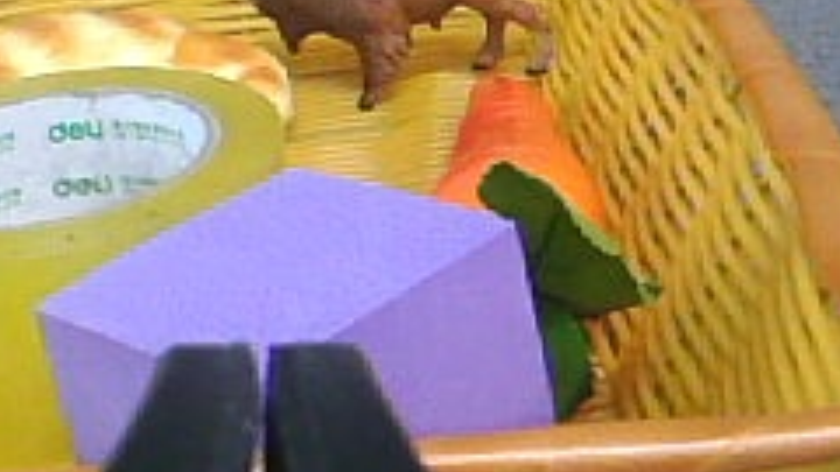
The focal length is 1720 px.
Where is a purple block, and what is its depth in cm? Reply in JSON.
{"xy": [313, 256], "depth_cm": 27.7}
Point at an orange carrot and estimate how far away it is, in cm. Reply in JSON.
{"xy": [516, 127], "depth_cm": 37.3}
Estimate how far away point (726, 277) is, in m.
0.304
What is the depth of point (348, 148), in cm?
48.8
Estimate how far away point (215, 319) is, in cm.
26.5
